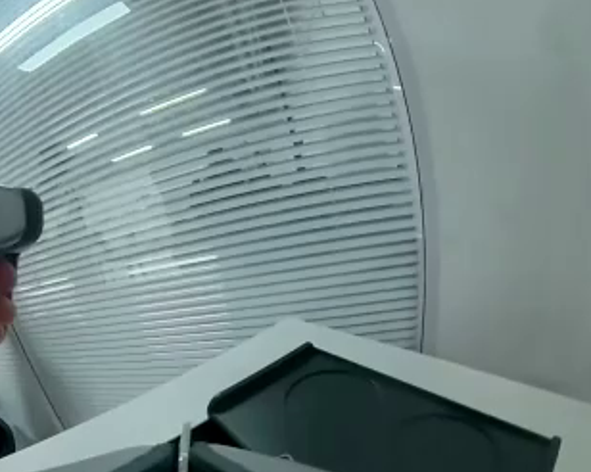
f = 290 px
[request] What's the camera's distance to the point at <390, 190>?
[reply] Around 0.621m.
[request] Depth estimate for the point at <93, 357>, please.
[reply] It's 0.629m away.
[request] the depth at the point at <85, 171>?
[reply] Close to 0.549m.
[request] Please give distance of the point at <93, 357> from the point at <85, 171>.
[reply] It's about 0.525m.
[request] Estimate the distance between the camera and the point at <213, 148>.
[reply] Around 0.575m.
